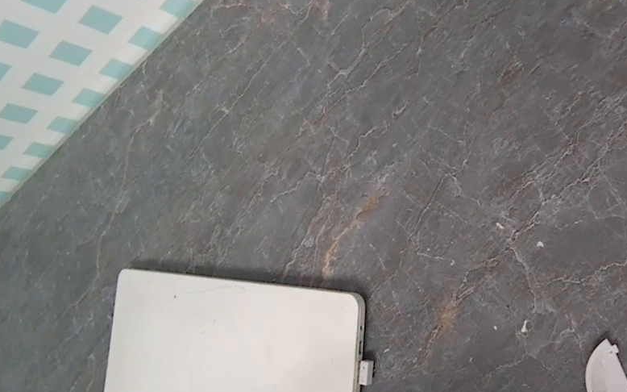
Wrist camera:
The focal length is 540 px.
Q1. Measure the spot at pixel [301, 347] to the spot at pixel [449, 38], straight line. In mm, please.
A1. Around 239 mm.

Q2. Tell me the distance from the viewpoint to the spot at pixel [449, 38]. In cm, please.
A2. The depth is 38 cm.

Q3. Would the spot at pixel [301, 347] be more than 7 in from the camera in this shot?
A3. Yes.

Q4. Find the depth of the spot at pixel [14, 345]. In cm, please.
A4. It's roughly 78 cm from the lens.

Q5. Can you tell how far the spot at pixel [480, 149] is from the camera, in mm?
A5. Depth: 347 mm.

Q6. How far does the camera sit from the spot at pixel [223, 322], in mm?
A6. Close to 494 mm.

